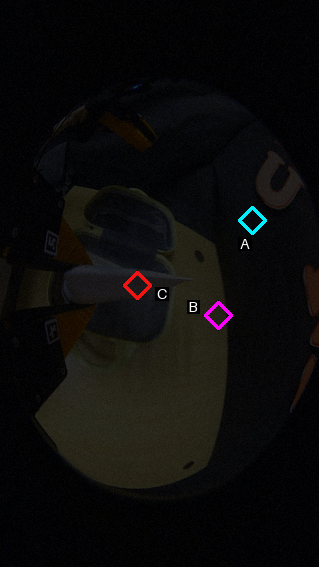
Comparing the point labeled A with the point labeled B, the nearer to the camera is the point labeled A.
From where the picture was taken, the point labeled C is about 113 mm away.
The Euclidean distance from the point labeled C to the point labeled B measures 501 mm.
